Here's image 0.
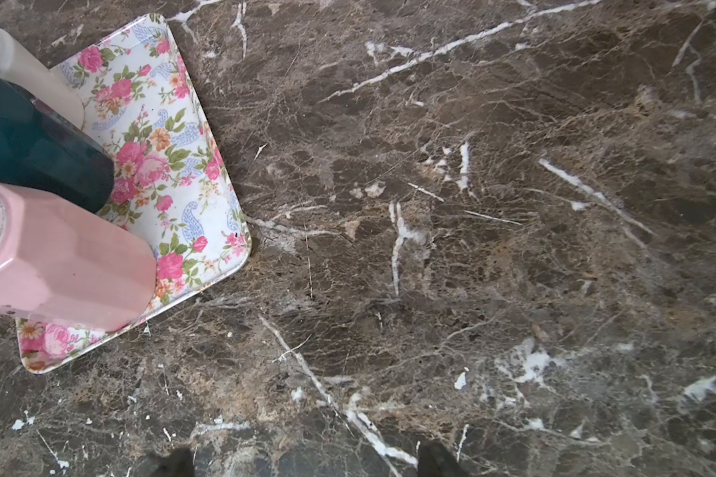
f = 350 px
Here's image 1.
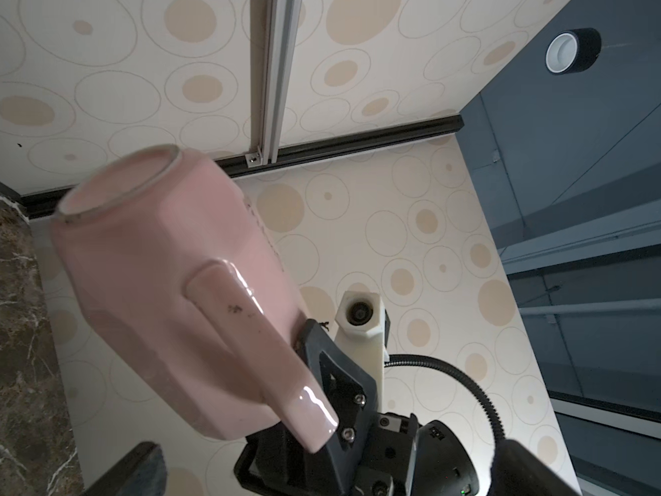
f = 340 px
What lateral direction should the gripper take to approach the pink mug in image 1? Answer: Left.
